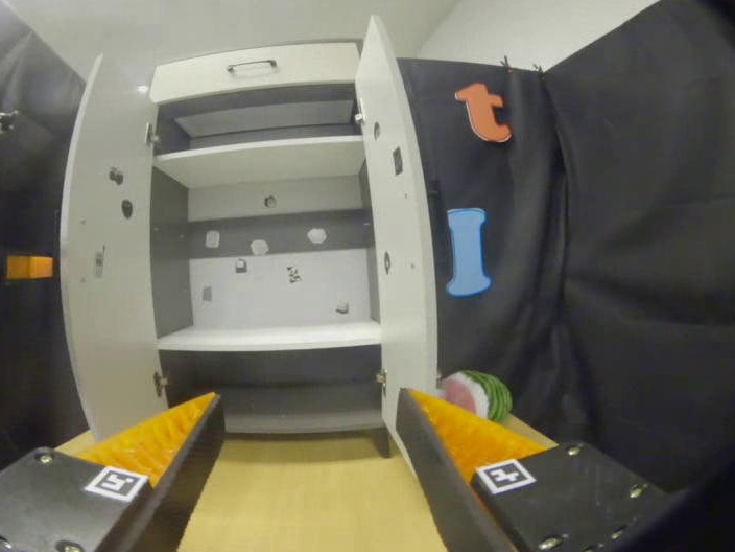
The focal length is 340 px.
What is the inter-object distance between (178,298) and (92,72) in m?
0.644

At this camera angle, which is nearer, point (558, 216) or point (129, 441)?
point (129, 441)

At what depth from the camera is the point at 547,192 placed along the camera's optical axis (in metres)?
1.039

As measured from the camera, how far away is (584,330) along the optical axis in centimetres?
100.8

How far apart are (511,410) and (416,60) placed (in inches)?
61.59

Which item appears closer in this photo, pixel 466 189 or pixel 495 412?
pixel 495 412

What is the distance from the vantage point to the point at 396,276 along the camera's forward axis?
523 mm

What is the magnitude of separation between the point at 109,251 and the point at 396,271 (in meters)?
0.473

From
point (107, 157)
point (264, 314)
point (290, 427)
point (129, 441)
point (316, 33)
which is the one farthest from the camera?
point (316, 33)

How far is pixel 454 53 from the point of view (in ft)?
6.084

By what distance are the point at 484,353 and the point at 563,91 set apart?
3.939 ft

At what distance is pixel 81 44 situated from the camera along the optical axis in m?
1.091

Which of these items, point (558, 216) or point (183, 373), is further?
point (558, 216)

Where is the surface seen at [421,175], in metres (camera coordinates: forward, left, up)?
(0.402, -0.072, 0.142)

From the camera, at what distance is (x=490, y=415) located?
0.754 metres

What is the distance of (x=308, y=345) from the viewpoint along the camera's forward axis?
65.7cm

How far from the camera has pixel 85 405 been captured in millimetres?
309

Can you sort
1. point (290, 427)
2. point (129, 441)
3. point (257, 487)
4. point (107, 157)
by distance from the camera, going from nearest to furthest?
point (129, 441) → point (107, 157) → point (257, 487) → point (290, 427)

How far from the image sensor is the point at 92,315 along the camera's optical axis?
363 mm

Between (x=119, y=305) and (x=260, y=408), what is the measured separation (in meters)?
0.484

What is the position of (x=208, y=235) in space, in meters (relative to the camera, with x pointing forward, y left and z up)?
(0.878, 0.457, 0.130)

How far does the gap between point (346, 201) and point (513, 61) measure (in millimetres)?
1197

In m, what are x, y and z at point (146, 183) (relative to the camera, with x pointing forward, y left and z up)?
(0.565, 0.458, 0.220)
